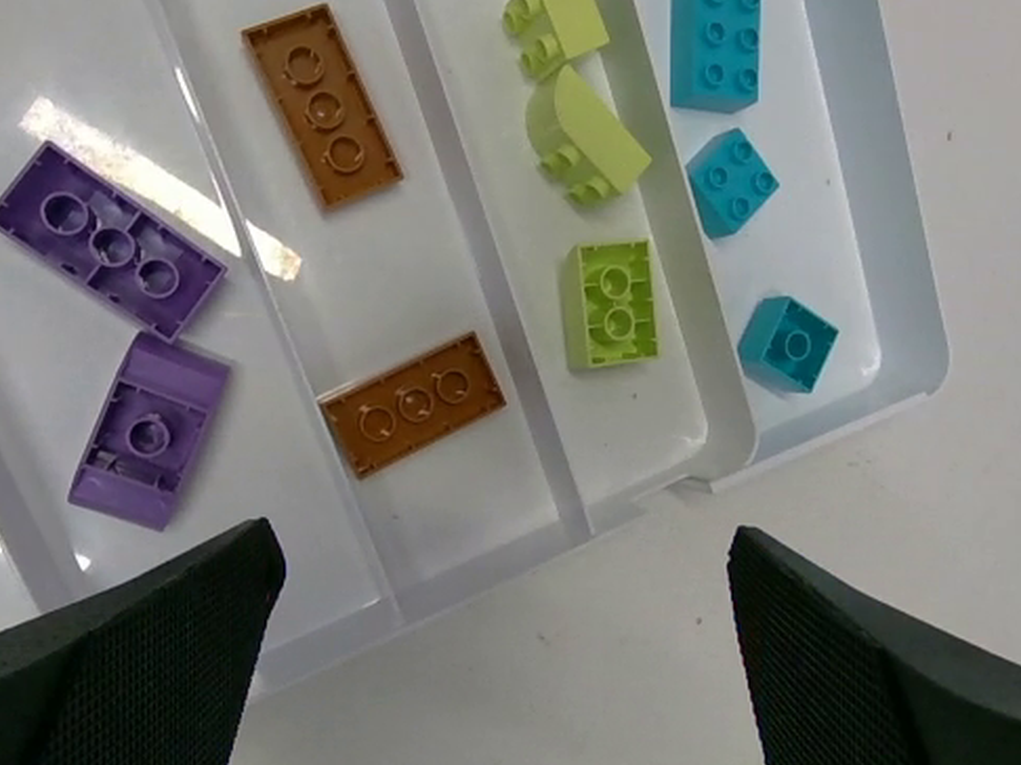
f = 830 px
In camera coordinates, the white tray at (95, 40) has a depth of 0.271 m.
Edge to edge, the purple lego at (57, 209) spans 0.031 m.
The lime green lego at (551, 15) has a depth from the camera of 0.292 m.
